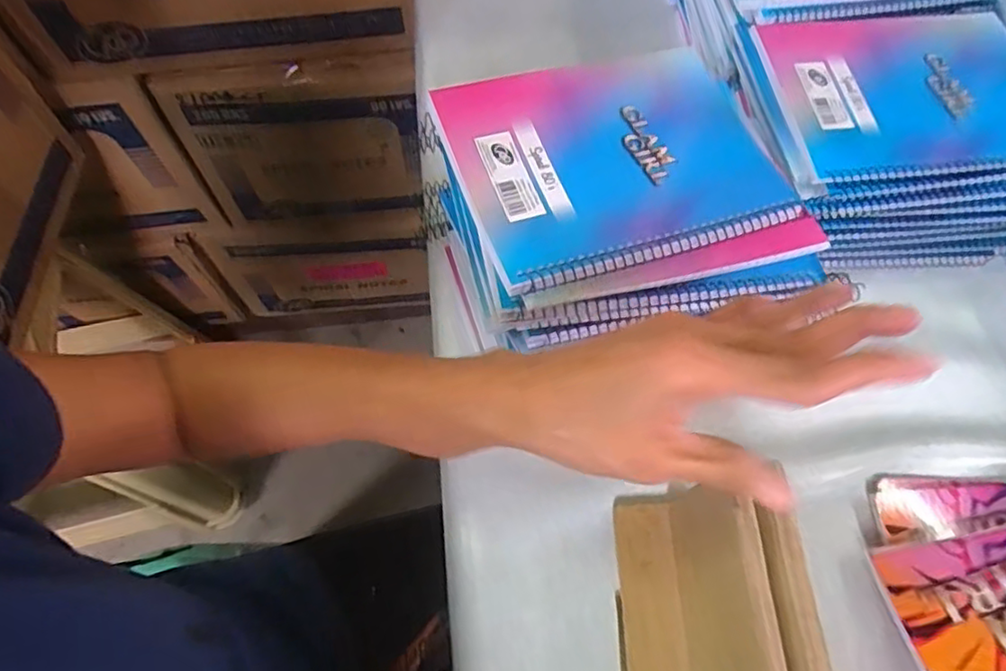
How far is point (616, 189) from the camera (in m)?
0.38
